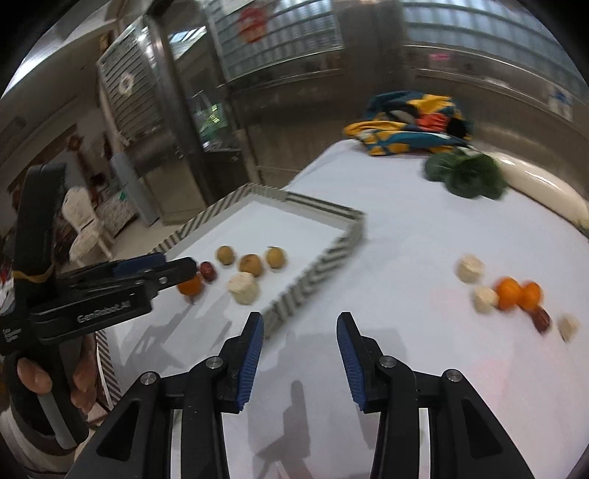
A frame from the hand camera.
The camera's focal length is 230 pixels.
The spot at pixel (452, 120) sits 37cm from the camera.
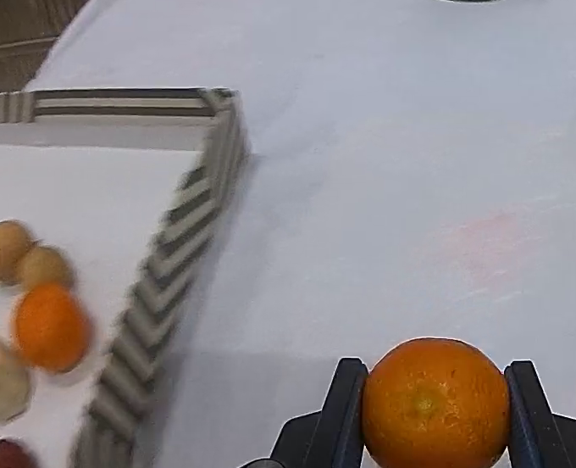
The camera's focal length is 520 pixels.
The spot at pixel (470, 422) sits 9cm from the camera.
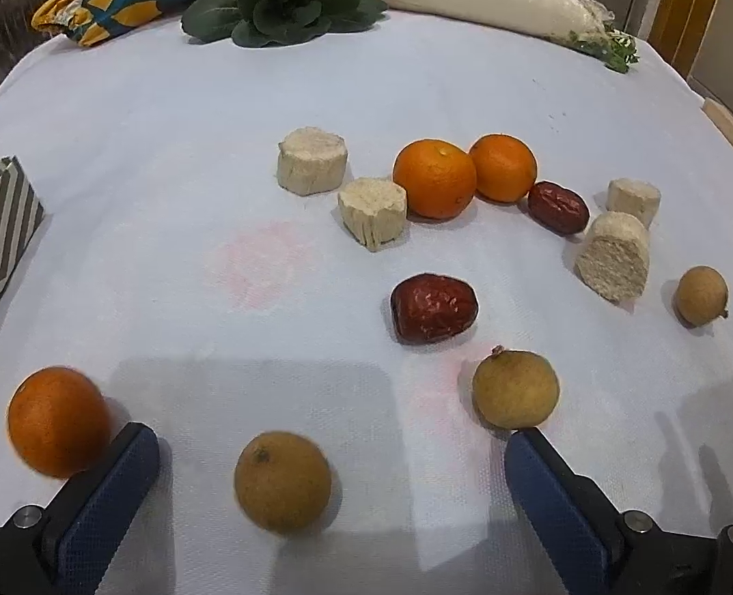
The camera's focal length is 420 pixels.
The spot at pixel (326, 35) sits 29cm from the camera.
